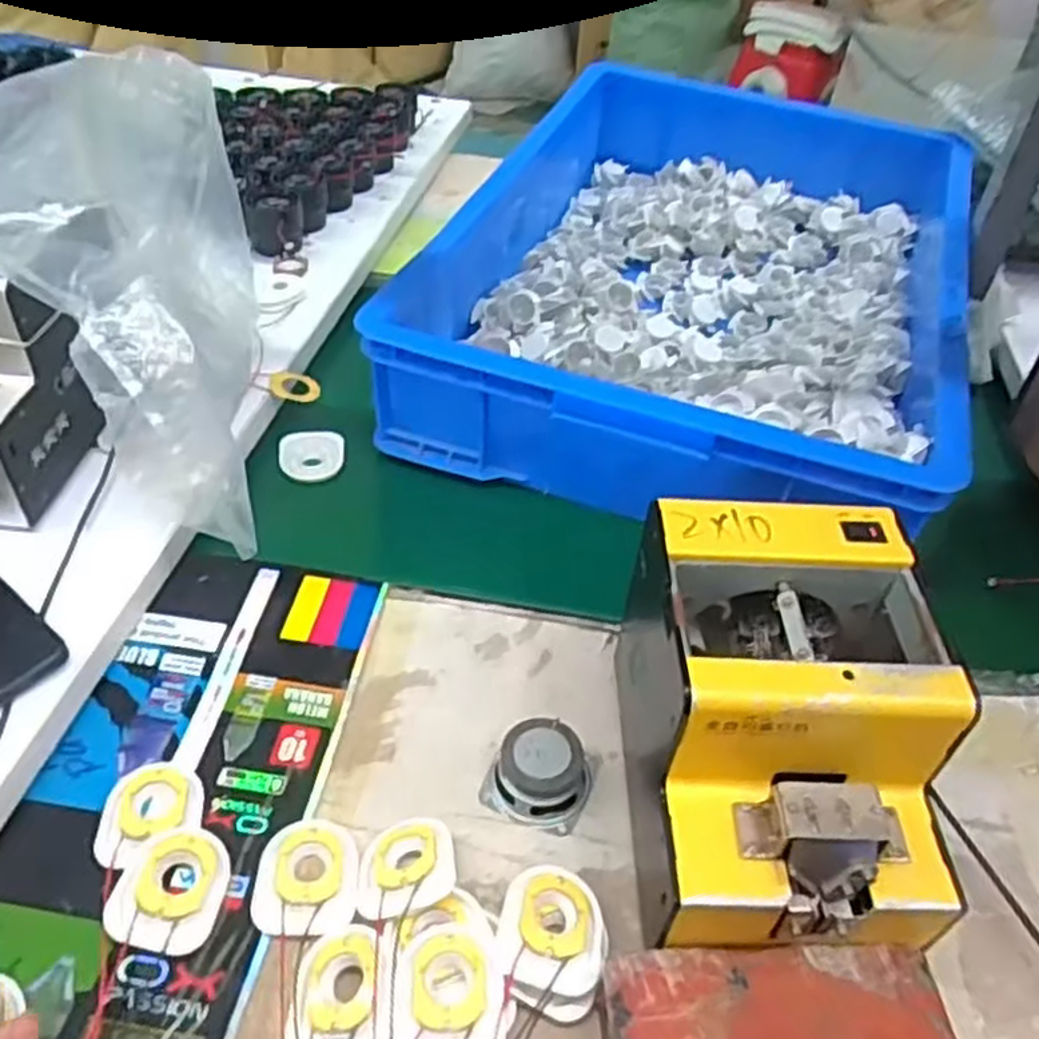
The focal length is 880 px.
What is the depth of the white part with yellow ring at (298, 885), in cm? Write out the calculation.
Edge pixels: (306, 820), (305, 938)
Real span ≈ 5.9 cm
Span in pixels = √((306 − 305)² + (938 − 820)²) = 118 px
Distance from the camera = focal length × real span ÷ span in pixels = 880 × 5.9 ÷ 118 = 44.0 cm
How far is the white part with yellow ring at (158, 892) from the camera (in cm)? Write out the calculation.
Edge pixels: (110, 894), (226, 894)
Real span ≈ 5.6 cm
Span in pixels = 226 − 110 = 116 px
Distance from the camera = focal length × real span ÷ span in pixels = 880 × 5.6 ÷ 116 = 42.5 cm
